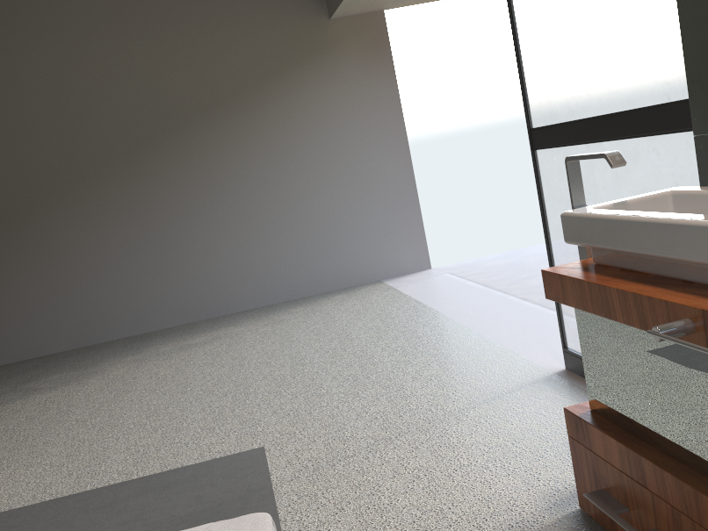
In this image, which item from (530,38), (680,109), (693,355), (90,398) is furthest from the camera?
(530,38)

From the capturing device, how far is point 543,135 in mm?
3240

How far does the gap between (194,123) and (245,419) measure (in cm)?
363

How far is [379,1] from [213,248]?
2494 mm

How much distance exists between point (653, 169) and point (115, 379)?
3611 mm

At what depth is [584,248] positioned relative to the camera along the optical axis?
89.5 inches

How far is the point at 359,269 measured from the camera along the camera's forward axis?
7.02 meters

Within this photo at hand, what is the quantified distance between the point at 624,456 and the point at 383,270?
521 centimetres

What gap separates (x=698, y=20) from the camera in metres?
2.01

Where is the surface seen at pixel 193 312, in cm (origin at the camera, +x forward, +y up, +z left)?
(679, -42, 140)

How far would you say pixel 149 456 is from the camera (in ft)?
11.2

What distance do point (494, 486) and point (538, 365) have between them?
1258 millimetres

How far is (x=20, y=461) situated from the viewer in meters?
3.74

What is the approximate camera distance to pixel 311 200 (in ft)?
22.6

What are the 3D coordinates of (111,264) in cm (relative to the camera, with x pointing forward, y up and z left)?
(662, 1, 207)

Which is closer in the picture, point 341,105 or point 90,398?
point 90,398

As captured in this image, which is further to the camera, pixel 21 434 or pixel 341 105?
pixel 341 105

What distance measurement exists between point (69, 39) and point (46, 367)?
8.76 ft

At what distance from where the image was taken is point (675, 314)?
1536mm

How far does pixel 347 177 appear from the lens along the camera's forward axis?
22.7 feet

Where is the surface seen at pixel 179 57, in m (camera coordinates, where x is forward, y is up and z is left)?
(6.57, 1.75, 1.46)

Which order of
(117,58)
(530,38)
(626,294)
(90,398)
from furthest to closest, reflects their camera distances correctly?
(117,58) → (530,38) → (90,398) → (626,294)
